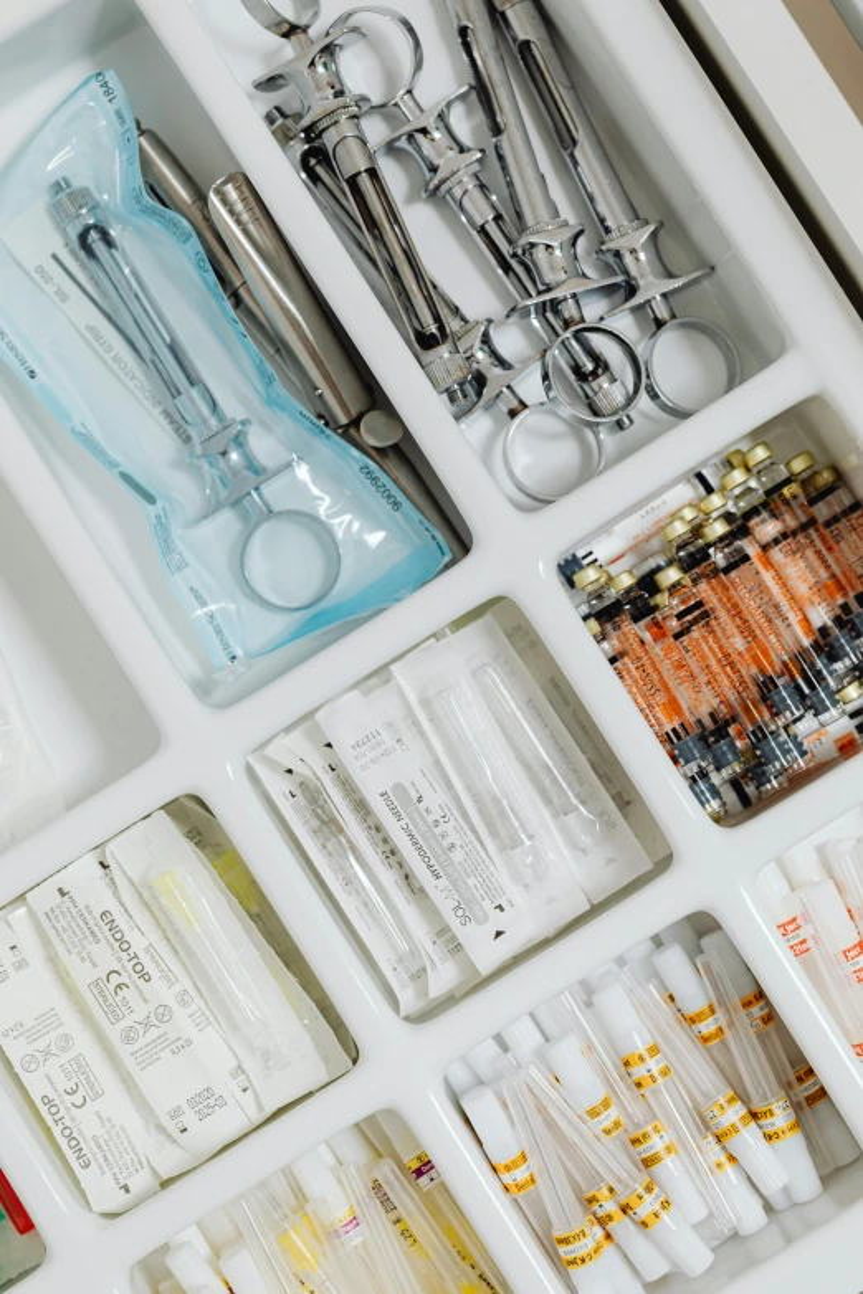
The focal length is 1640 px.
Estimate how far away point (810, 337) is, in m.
0.427
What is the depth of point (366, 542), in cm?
44.9
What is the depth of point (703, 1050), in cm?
44.9
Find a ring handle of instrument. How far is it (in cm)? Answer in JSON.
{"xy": [519, 428], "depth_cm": 45.8}
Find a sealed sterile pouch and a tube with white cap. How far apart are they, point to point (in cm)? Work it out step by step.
Sealed sterile pouch: pixel (146, 1007), depth ≈ 43.8 cm
Tube with white cap: pixel (764, 1086), depth ≈ 44.6 cm
Gap in the image plane ≈ 16.9 cm
Depth gap = 44.6 - 43.8 = 0.8 cm
Total distance = √(gap in the image plane² + depth gap²) = √(16.9² + 0.8²) = 16.9 cm
